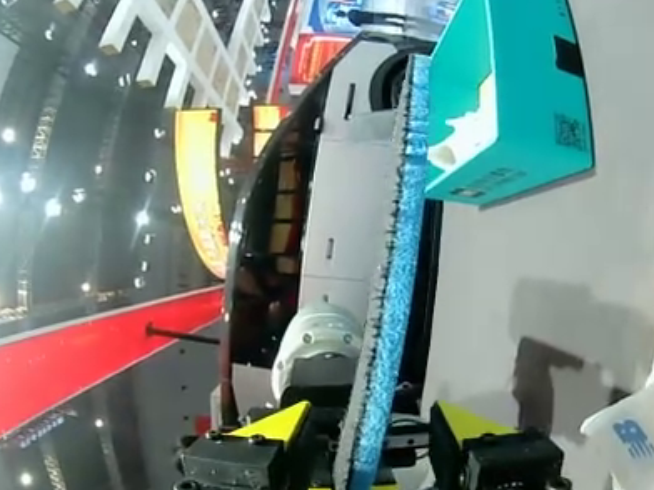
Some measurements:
checking depth order, point (326, 47) or point (623, 367) nearer the camera?
point (623, 367)
Which has more distance from the camera: point (588, 139) or point (306, 125)?
point (306, 125)
Depth to point (119, 357), please. In metres, please.
5.20 meters
Distance from camera to point (204, 280): does it exceed 17 meters? Return a boolean.
false
Give me the range from the camera to point (244, 235). In metres, please.
2.65 meters
